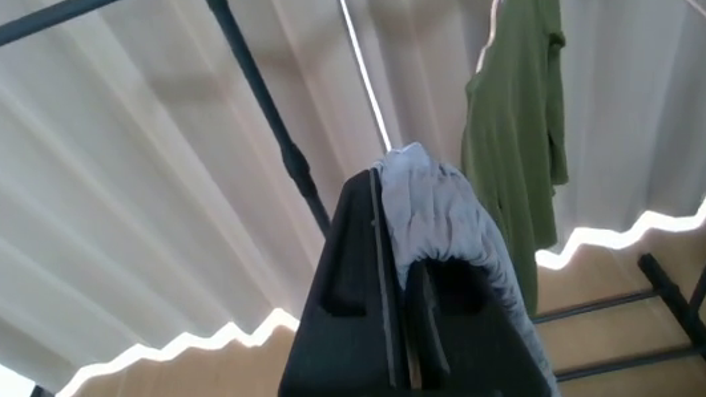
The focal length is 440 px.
The camera depth at the point at 366,108 is eighty centimetres.
The camera depth at the point at 684,175 is one hundred two centimetres.
The distance of the point at 632,61 from the point at 168,193 is about ninety-four centimetres.
Taking depth into account, the point at 415,100 and the point at 366,108 are nine centimetres apart.
Along the camera's viewing axis, the point at 610,248 is one hundred twenty-one centimetres out.
The distance between the lens and the point at 275,165 is eighty-seven centimetres.
Looking through the camera, the point at 168,193 is about eighty-nine centimetres away.
Between the point at 610,248 and the point at 684,175, the distance is twenty-eight centimetres.
